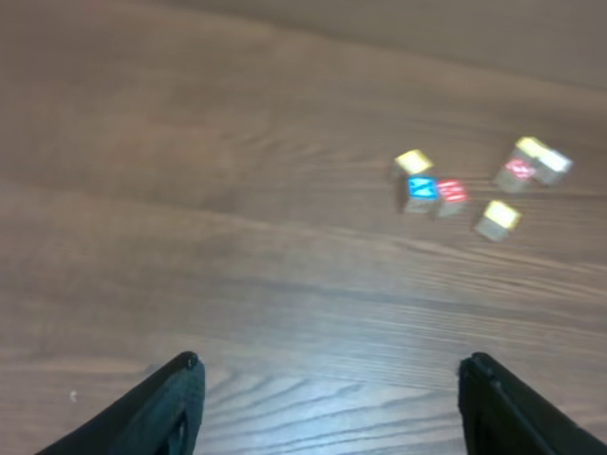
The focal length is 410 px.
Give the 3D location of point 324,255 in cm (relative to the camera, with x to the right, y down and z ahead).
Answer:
(2.3, 3.0, 43.5)

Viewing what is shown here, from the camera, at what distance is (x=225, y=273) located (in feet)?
1.347

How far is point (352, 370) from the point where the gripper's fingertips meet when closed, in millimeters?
297

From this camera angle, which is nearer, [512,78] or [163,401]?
[163,401]

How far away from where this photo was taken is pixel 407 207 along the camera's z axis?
473mm

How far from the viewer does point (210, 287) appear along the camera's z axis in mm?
400

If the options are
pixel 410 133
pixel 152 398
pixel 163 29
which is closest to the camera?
pixel 152 398

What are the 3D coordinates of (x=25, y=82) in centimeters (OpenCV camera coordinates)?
(-33.6, -17.6, 51.5)

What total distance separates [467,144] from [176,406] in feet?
1.850

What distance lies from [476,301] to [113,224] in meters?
0.385

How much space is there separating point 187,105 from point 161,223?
0.590 feet

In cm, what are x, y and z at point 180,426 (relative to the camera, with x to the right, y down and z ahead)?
(-2.5, 4.0, 8.4)

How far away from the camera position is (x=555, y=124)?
614 millimetres

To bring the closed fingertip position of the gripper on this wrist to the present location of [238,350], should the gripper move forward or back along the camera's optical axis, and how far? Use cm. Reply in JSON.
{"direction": "forward", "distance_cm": 27.6}

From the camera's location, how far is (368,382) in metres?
0.369

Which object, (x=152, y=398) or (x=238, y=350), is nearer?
(x=152, y=398)

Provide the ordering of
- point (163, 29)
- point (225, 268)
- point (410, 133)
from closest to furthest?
point (225, 268) < point (410, 133) < point (163, 29)

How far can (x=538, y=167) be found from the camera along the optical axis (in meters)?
0.529

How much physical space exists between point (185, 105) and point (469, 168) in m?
0.379

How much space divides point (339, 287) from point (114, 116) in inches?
13.28

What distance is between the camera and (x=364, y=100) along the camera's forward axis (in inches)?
22.94

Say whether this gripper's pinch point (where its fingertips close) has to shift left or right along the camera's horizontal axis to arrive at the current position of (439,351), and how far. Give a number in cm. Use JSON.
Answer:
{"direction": "right", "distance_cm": 12.8}

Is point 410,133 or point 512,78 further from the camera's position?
point 512,78

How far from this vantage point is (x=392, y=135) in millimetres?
551

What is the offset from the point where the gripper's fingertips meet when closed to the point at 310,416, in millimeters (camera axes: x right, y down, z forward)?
(2, 127, 253)

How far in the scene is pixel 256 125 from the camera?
1.727 ft

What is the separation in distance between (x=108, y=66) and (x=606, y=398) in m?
0.693
